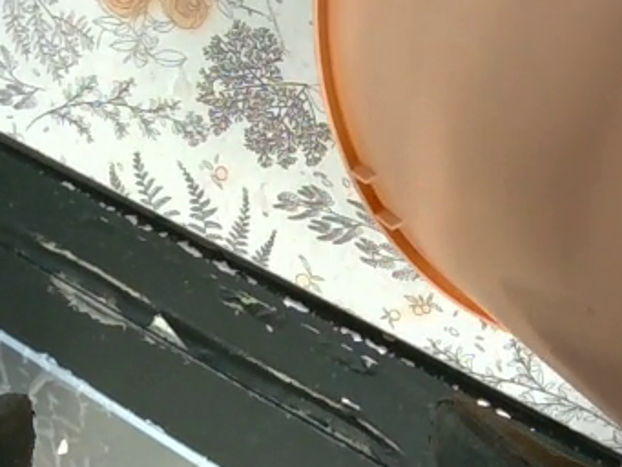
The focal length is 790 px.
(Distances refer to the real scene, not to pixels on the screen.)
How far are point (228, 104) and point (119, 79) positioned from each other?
72mm

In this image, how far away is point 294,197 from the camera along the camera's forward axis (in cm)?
41.6

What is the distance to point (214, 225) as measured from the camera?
0.44m

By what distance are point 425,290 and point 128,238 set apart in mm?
181

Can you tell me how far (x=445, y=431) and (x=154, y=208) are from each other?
0.34m

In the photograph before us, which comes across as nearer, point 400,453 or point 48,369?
point 400,453

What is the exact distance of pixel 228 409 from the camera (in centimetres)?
45.3

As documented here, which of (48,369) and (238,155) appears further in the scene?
(48,369)

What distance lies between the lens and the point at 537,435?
1.268 ft

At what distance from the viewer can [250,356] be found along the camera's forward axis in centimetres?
44.4

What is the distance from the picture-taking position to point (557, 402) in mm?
380

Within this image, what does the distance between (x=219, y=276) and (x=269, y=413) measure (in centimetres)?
8.3

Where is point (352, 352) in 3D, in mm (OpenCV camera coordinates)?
(21, 64, 418)

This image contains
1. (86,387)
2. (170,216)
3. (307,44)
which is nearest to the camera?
(307,44)

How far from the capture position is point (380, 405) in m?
0.42

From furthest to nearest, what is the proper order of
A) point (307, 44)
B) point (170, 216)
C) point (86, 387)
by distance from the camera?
point (86, 387)
point (170, 216)
point (307, 44)

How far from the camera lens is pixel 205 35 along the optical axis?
421 mm

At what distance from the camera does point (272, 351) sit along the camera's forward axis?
438mm

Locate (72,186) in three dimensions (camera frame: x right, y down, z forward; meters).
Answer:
(-0.147, -0.028, 0.476)

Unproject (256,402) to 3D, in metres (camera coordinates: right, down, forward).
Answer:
(-0.032, 0.097, 0.446)

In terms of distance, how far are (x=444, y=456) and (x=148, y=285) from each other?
1.133 feet

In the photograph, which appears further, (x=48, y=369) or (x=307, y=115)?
(x=48, y=369)

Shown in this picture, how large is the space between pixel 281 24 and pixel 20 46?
0.569 ft
